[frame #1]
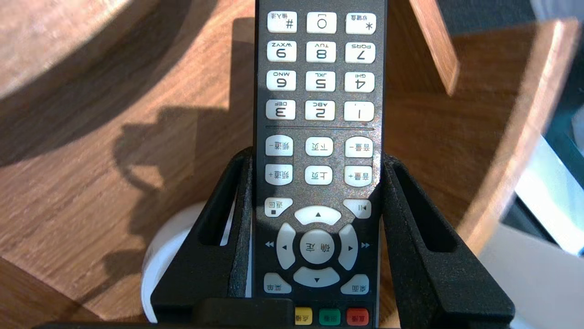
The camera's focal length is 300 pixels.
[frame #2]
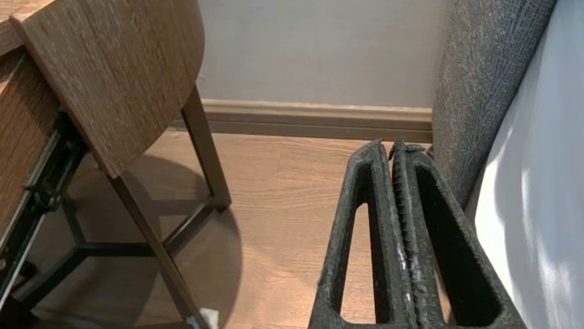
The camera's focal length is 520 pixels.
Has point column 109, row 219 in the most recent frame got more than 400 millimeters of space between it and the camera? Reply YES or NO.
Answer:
YES
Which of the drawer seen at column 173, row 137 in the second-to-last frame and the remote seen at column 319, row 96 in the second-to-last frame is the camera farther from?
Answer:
the drawer
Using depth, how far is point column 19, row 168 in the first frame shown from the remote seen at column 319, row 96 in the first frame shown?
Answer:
177 millimeters
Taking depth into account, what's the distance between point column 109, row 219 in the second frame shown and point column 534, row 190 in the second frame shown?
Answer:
742 millimeters
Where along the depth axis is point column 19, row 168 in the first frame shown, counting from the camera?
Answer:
165 millimeters
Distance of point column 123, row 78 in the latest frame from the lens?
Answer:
382 millimeters
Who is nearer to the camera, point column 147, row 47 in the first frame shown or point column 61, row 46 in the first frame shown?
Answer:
point column 61, row 46 in the first frame shown
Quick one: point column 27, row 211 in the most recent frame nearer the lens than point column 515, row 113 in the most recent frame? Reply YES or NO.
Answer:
YES
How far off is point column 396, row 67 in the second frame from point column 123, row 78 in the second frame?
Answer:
501 millimeters
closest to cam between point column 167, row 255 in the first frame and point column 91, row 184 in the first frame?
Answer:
point column 167, row 255 in the first frame
